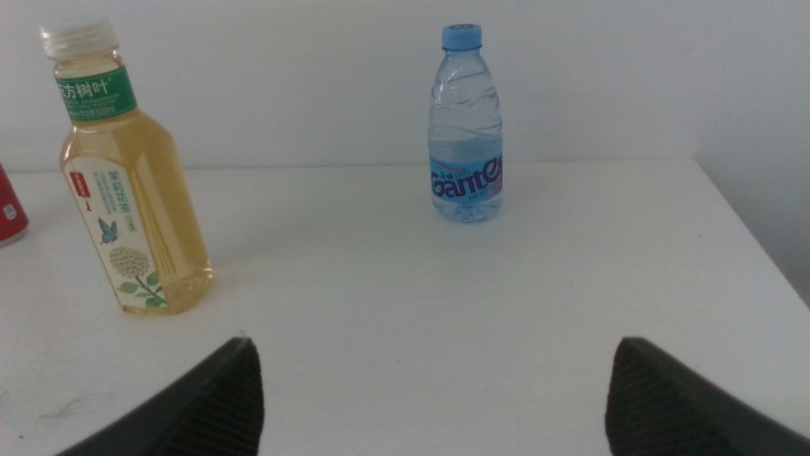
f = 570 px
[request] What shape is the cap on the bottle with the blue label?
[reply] Short and cylindrical
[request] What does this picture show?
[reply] Two plastic drink bottles stand on a white surface between the dark fingers of a gripper, with part of a red object at the left edge.
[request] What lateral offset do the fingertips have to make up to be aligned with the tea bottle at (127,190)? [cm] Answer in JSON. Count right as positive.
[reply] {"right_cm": -18.6}
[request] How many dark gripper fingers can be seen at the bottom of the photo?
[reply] There are two dark gripper fingers.
